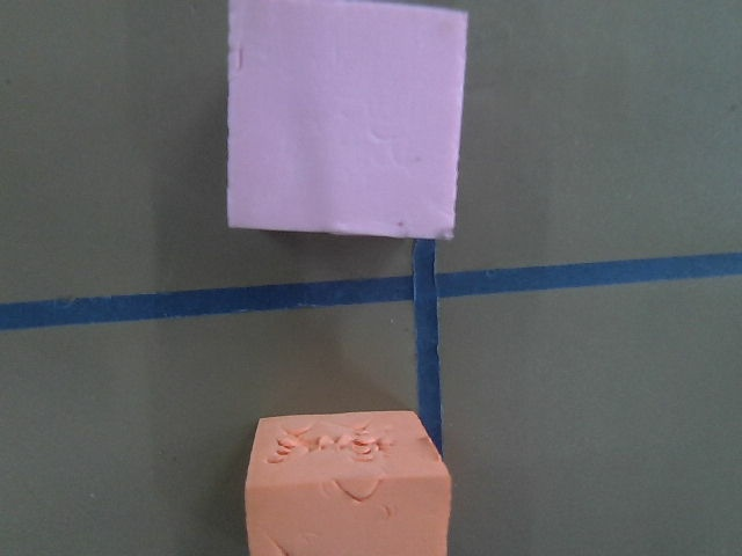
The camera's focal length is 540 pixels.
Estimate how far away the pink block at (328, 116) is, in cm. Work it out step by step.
Physical size ~ 6.3 cm
Edges: (228, 111), (460, 123)
Size in the image = sqrt((460 - 228)**2 + (123 - 111)**2) = 232 px
Depth = focal length * physical size / size in the image = 540 * 6.3 / 232 = 14.7 cm
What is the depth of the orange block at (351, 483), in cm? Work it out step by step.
Physical size ~ 6.0 cm
Edges: (246, 483), (450, 483)
Size in the image = 450 - 246 = 204 px
Depth = focal length * physical size / size in the image = 540 * 6.0 / 204 = 15.9 cm
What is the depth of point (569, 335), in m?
0.23
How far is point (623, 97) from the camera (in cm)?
21.6
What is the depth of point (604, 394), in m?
0.23
